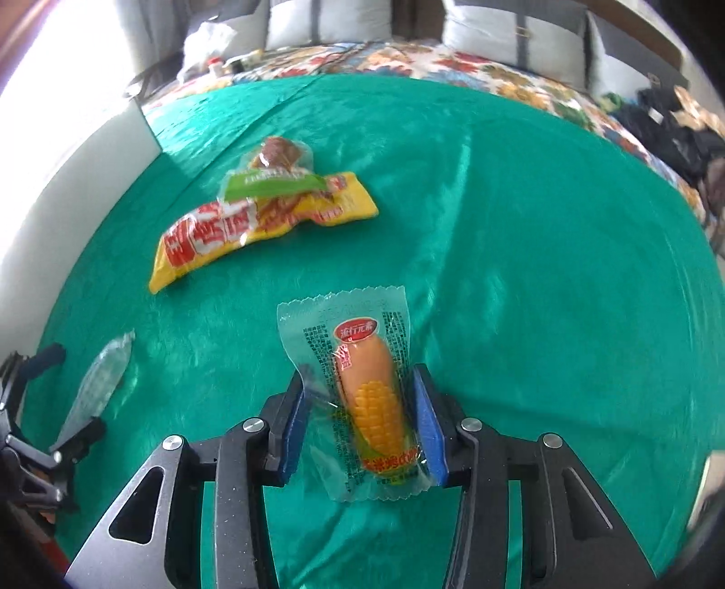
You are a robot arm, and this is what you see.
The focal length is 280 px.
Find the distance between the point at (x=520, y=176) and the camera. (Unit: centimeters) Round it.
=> 18 cm
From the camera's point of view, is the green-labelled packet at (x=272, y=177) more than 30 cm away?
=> no
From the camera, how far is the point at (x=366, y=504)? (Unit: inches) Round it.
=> 4 in
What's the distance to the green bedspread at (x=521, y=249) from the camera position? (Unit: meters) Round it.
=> 0.15 m
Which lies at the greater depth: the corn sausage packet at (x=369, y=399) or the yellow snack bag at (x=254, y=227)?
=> the yellow snack bag
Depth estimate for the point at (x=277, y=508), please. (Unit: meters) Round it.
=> 0.10 m
